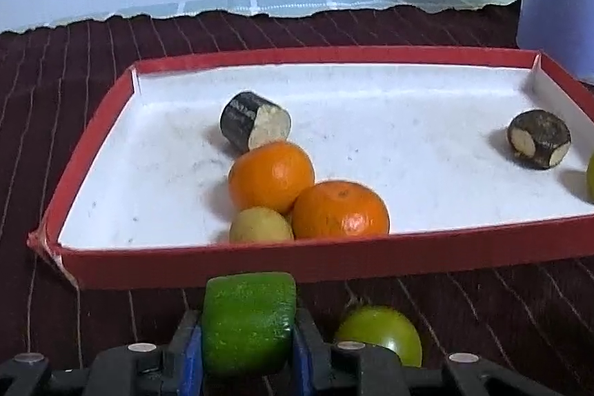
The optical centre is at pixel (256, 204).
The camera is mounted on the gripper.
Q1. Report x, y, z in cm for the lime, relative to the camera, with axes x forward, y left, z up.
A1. (13.4, -0.1, -3.3)

